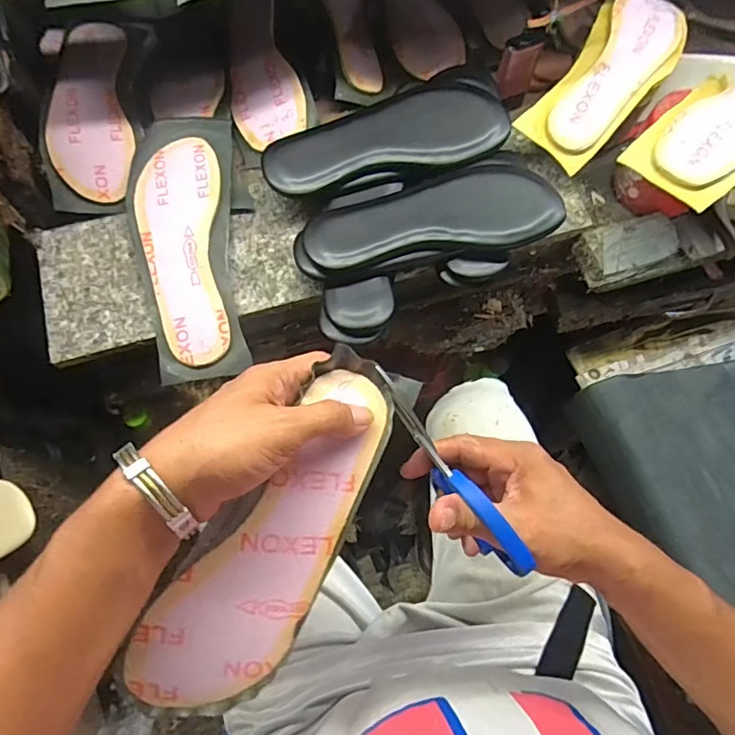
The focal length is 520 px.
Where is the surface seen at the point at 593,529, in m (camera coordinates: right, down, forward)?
(0.145, 0.104, 0.334)

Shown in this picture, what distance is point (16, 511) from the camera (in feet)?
1.698

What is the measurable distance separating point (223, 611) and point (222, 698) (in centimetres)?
6.1

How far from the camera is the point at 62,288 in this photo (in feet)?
1.721

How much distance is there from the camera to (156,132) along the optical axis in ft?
1.867

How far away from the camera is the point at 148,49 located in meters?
0.630

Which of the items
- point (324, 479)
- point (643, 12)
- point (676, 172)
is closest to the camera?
point (324, 479)

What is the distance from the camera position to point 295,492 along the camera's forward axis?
1.099 ft

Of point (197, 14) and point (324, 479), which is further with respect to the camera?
point (197, 14)

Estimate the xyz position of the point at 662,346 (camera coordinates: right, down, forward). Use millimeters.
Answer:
(400, -28, 706)

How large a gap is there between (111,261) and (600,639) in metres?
0.623

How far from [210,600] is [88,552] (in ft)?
0.300

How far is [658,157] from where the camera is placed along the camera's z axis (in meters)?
0.499

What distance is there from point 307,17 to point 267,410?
0.553m

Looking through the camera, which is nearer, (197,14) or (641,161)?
(641,161)

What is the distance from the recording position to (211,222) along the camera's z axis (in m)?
0.527

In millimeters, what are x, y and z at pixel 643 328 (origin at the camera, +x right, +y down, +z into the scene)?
(378, -53, 713)

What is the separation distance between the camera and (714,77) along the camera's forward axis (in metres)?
0.583

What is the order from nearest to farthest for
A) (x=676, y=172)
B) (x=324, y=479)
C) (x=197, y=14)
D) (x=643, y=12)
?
(x=324, y=479)
(x=676, y=172)
(x=643, y=12)
(x=197, y=14)

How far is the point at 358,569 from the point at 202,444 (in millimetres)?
831

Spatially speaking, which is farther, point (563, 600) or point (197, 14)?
point (197, 14)

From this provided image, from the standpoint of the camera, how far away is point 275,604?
0.332 m

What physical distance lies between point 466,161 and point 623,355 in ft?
1.168
